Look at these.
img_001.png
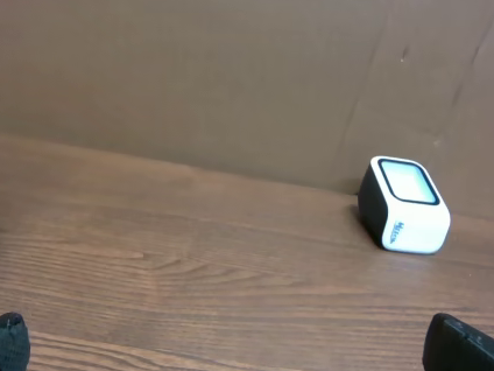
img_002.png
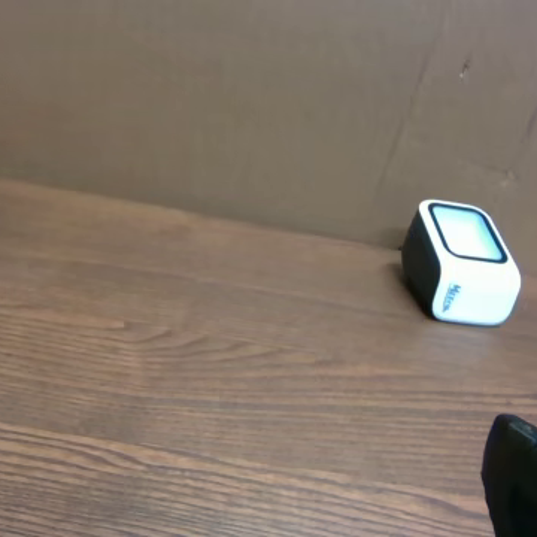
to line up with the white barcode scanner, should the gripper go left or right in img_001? right
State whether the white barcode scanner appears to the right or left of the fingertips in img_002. right
